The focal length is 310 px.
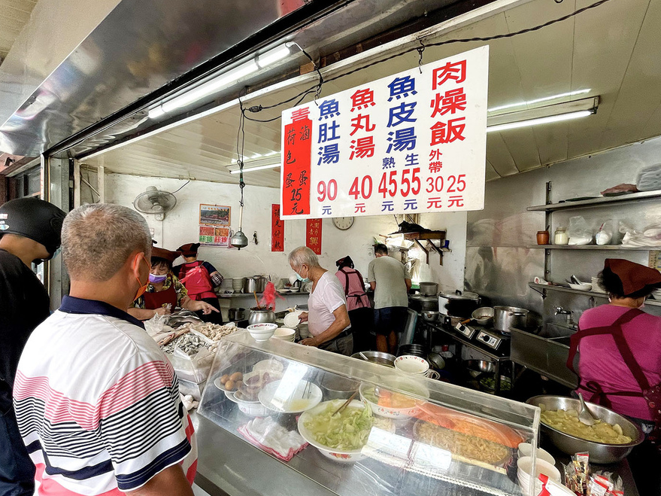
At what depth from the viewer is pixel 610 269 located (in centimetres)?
230

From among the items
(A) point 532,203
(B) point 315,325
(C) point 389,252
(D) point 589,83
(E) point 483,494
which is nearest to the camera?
(E) point 483,494

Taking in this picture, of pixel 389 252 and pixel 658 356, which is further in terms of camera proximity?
pixel 389 252

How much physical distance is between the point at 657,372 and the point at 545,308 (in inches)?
113

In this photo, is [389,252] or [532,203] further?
[389,252]

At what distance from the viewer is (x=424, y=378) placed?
4.95 feet

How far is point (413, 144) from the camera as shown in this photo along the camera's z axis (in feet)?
5.17

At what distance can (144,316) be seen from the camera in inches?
151

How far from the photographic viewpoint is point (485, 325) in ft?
14.9

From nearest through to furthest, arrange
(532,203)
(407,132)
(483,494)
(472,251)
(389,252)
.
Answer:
(483,494), (407,132), (532,203), (472,251), (389,252)

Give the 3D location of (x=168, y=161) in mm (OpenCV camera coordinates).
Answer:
(-2877, -1532, 5719)

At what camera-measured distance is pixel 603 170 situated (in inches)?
156

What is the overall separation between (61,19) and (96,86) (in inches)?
16.0

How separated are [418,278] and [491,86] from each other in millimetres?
5449

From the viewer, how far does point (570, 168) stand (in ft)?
14.5

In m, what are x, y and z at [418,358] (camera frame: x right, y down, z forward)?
(0.63, 0.78, 2.09)

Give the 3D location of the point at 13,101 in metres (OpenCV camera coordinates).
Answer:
(-2.90, -1.34, 3.05)

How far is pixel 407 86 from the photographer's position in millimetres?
1618

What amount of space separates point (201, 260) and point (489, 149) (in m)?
5.90

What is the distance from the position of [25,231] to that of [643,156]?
620 cm

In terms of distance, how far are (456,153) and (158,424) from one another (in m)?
1.68

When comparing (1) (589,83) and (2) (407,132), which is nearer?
(2) (407,132)

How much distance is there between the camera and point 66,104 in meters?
2.83
